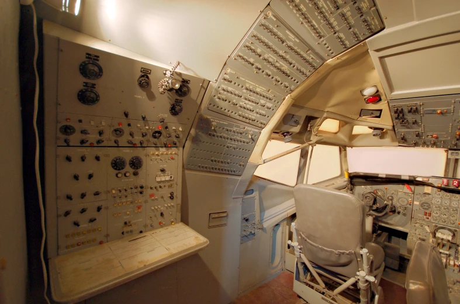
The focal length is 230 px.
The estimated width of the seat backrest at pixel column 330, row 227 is 0.44 m.
